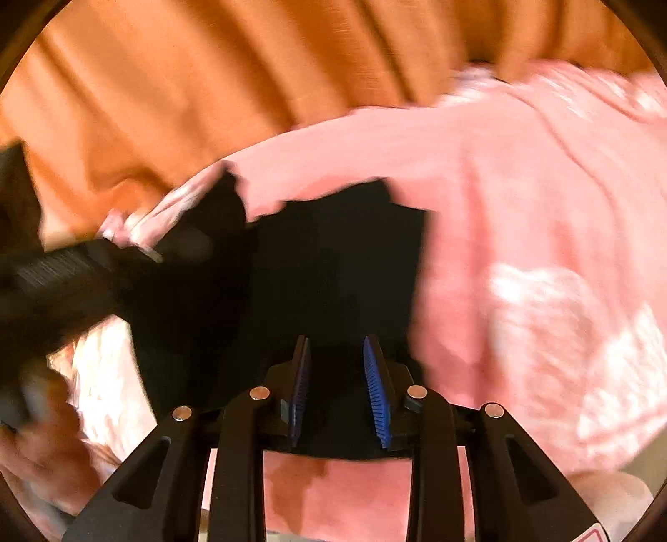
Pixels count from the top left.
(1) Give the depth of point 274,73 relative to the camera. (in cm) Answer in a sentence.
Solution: In this image, the depth of point 274,73 is roughly 30.9cm.
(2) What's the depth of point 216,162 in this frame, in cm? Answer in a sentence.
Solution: The depth of point 216,162 is 47.5cm.
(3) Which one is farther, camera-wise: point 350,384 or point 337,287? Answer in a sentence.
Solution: Seen from the camera, of point 350,384 and point 337,287 the further one is point 337,287.
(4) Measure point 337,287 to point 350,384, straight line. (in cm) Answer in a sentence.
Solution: Measured in 3D, the distance from point 337,287 to point 350,384 is 8.5cm.
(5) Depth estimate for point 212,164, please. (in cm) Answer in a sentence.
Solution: Seen from the camera, point 212,164 lies at a depth of 47.8cm.
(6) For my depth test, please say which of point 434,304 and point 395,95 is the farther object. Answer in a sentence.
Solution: Of point 434,304 and point 395,95, the more remote from the camera is point 395,95.
